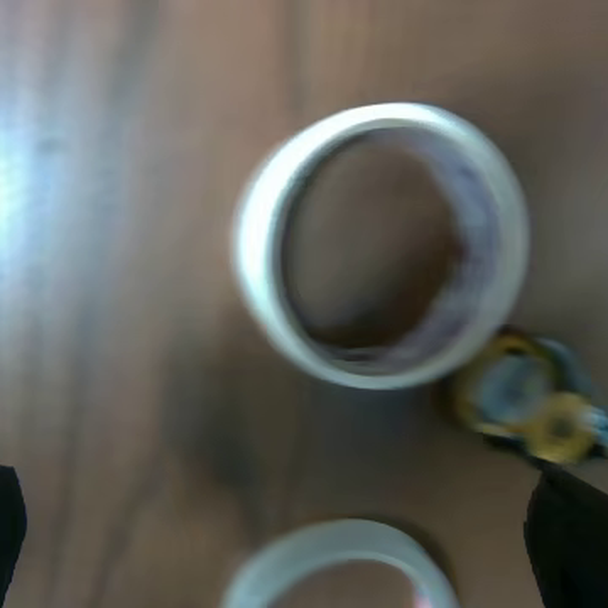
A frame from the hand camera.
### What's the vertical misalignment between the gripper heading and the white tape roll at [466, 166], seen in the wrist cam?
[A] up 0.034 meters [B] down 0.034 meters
A

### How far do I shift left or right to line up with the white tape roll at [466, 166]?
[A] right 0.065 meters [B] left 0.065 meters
A

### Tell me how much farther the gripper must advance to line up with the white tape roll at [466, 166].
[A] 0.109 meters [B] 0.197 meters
A

